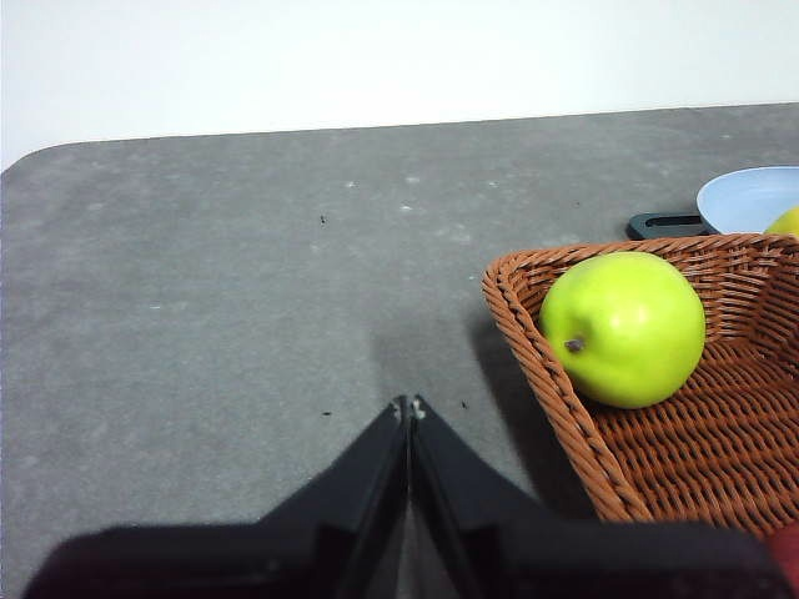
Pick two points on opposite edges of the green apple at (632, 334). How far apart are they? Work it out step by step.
True size: about 7.1 cm
Edges: (579, 264), (676, 391)
Apparent size = sqrt((676 - 579)^2 + (391 - 264)^2) = 160 px
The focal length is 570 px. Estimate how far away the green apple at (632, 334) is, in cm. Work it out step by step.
Distance = focal length * true size / apparent size = 570 * 7.1 / 160 = 25.3 cm
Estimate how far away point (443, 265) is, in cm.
43.2
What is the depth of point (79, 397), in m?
0.312
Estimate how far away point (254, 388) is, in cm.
31.6
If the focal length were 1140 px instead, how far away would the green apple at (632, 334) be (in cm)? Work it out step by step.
Distance = focal length * true size / apparent size = 1140 * 7.1 / 160 = 50.6 cm
